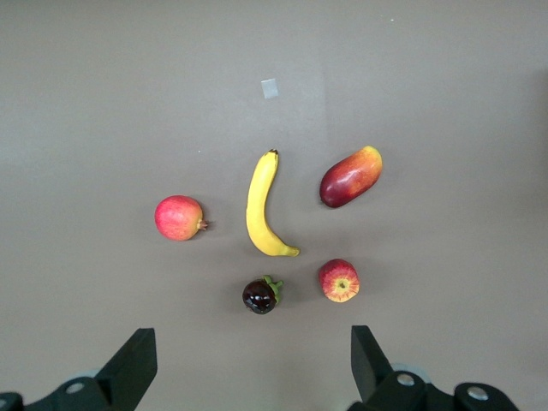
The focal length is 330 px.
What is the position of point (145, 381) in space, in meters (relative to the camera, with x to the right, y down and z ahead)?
(-0.054, 0.071, 0.136)

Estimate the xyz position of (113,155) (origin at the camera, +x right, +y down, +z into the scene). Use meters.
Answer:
(-0.290, -0.096, 0.588)

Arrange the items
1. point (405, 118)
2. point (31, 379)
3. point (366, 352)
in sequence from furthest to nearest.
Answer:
1. point (31, 379)
2. point (405, 118)
3. point (366, 352)

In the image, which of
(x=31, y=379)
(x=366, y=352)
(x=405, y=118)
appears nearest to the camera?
(x=366, y=352)

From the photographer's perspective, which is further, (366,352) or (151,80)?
(151,80)

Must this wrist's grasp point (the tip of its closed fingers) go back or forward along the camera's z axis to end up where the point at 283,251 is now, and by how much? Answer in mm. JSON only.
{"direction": "forward", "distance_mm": 417}

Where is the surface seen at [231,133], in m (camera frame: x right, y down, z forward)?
(-0.078, -0.132, 0.575)

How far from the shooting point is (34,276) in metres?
0.629

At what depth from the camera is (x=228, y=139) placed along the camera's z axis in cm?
57.7

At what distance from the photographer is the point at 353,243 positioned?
1.963 feet

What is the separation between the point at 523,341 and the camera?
61.4cm

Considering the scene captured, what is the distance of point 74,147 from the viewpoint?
58.8 cm

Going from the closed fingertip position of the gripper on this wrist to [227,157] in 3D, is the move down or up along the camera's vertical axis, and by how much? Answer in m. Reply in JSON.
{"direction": "up", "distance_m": 0.154}

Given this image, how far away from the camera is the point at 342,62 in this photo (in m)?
0.551

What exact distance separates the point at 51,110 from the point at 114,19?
0.633ft

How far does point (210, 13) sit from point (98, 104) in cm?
24.6

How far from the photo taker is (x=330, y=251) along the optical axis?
60.2cm

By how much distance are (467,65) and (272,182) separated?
0.378 meters

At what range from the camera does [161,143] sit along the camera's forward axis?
1.908ft

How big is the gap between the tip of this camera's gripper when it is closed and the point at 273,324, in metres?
0.490

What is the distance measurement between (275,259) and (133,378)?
485 mm

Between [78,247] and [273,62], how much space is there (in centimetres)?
49.0

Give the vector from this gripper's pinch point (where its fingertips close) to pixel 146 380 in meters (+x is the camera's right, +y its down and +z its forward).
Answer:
(-0.045, 0.011, -0.024)

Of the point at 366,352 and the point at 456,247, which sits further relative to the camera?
the point at 456,247

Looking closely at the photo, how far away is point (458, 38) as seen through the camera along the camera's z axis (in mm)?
538

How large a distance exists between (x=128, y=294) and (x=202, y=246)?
17.7 cm
